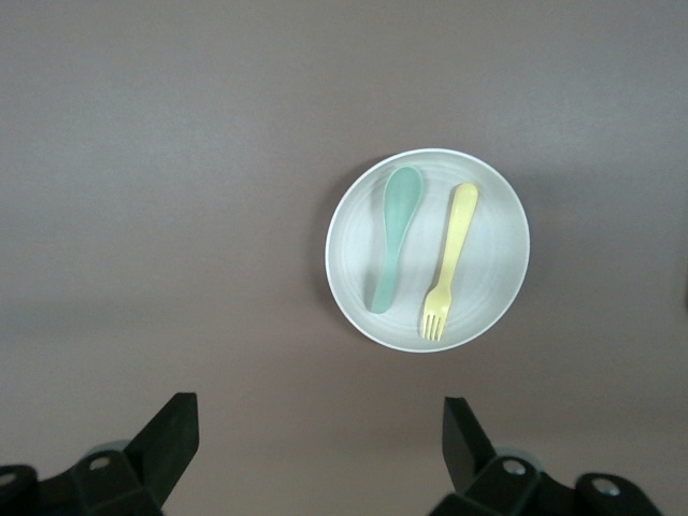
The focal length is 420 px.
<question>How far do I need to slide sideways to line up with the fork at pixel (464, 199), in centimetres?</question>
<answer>right: 12.4 centimetres</answer>
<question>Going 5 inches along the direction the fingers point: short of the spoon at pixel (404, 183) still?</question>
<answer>yes</answer>
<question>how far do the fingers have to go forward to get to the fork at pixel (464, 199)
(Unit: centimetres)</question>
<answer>25.0 centimetres</answer>
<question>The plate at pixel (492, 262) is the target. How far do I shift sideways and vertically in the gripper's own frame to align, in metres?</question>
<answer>right: 0.159 metres, then up: 0.039 metres</answer>
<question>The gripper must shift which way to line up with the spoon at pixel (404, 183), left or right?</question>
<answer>right</answer>
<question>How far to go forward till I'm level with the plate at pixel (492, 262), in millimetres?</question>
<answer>267 millimetres</answer>
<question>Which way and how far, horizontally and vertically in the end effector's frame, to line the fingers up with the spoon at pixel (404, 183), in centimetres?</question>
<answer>right: 6.3 centimetres, then up: 11.6 centimetres</answer>
